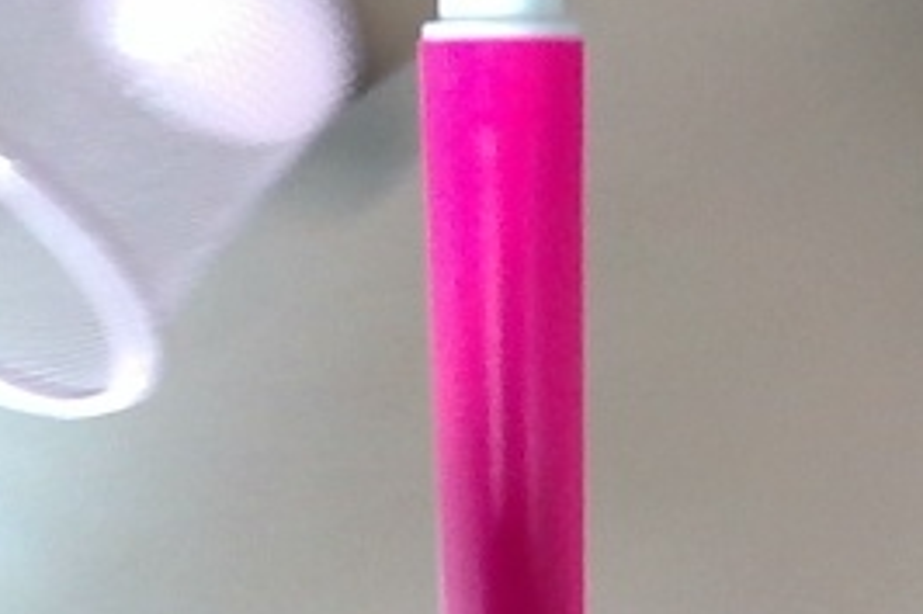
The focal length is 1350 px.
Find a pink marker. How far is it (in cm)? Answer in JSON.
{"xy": [497, 57], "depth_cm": 11.5}
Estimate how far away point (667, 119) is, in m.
0.30
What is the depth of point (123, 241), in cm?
26.2
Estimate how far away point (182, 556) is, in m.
0.58
